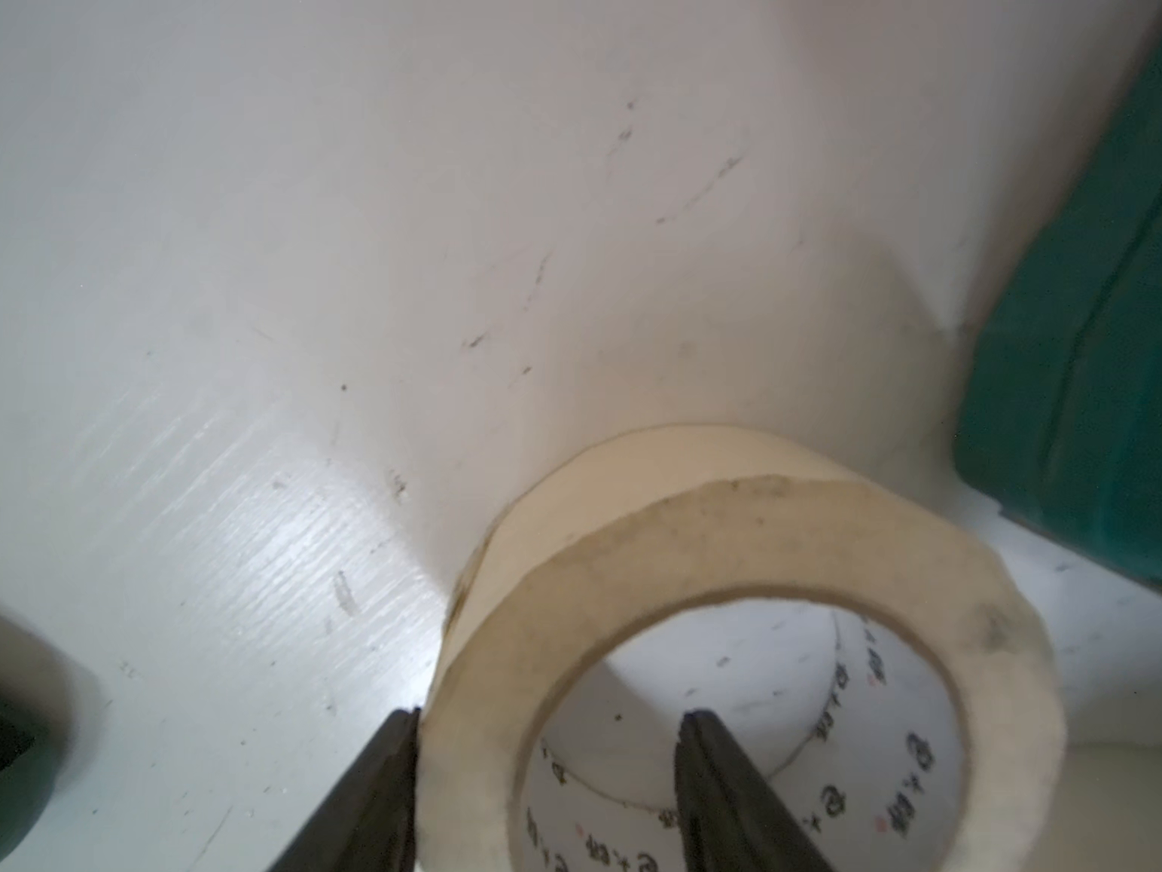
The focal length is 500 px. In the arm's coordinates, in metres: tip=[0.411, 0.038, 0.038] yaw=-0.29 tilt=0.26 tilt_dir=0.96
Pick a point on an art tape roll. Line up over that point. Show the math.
Art tape roll: at (870, 648)
Spot straight below the gripper: (546, 655)
Error right in the image ≈ 0.069 m
Error up in the image ≈ 0.007 m
Image right, in the arm's axes = (cos(yaw), sin(yaw)) = (cos(-0.29), sin(-0.29)) = (0.958, -0.286)
Image up, in the arm's axes = (-sin(yaw), cos(yaw)) = (0.286, 0.958)
Move = error right × image right + error up × image up = 0.069 × (0.958, -0.286) + 0.007 × (0.286, 0.958) = (0.068, -0.013) m
Target = tip + move = (0.411, 0.038) + (0.068, -0.013) = (0.479, 0.025) m
Distance to move = √(0.068² + (-0.013)²) = 0.069 m
Already lined up (within 0.02 m)? 0.069 ≥ 0.02, so no
